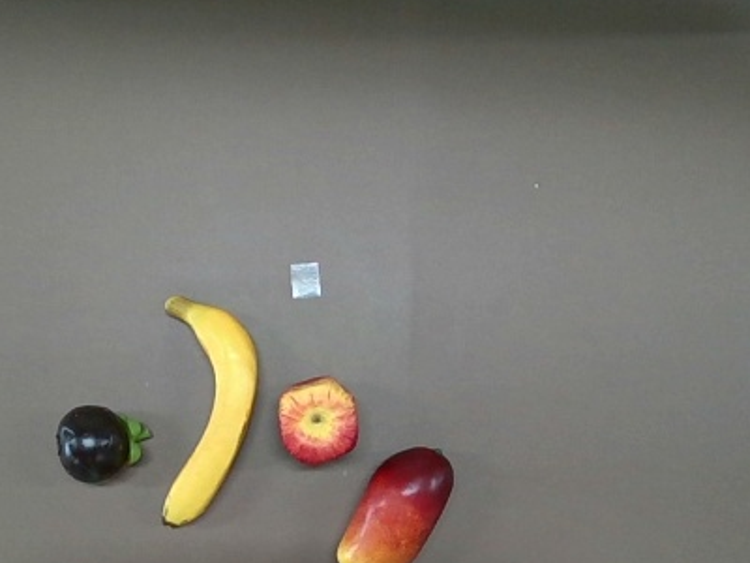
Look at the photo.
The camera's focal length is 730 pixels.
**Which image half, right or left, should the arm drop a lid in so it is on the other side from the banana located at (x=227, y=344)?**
right

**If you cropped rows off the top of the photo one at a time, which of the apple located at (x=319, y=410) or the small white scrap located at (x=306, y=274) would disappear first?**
the small white scrap

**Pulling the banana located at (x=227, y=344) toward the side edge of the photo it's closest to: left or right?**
left

